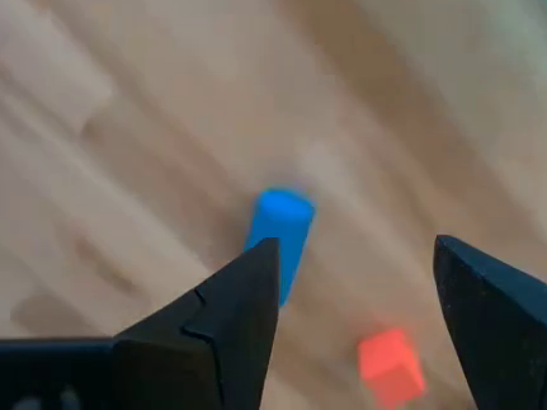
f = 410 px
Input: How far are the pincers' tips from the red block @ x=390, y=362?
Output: Around 16.4 cm.
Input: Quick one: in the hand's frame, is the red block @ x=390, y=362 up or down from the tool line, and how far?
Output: Down 13.0 cm.
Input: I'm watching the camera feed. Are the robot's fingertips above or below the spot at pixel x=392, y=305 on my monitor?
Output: Above.
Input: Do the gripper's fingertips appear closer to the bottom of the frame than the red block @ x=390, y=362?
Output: No.
